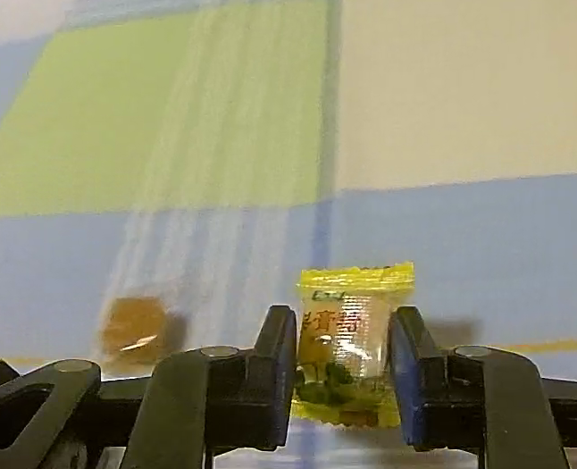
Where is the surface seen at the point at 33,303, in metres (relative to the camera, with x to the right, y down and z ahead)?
(-0.097, 0.028, 0.243)

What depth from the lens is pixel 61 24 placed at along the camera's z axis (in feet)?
1.247

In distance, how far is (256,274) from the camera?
9.18 inches

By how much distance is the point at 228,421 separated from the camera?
94 mm

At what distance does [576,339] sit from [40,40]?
0.334 m

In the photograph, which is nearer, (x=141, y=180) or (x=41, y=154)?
(x=141, y=180)

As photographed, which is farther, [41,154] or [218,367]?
[41,154]

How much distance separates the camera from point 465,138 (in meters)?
0.250

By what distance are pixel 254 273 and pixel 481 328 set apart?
80 millimetres

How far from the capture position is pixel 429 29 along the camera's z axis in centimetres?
30.0

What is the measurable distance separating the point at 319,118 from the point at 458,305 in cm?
10.9

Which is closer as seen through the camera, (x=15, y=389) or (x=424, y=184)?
(x=15, y=389)

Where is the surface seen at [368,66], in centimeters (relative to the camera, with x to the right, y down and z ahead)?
(3.5, -7.5, 29.2)

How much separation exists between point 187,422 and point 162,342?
141 millimetres

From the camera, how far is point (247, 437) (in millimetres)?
96

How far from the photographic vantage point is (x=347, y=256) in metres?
0.229

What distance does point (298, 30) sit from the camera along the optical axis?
0.322 m
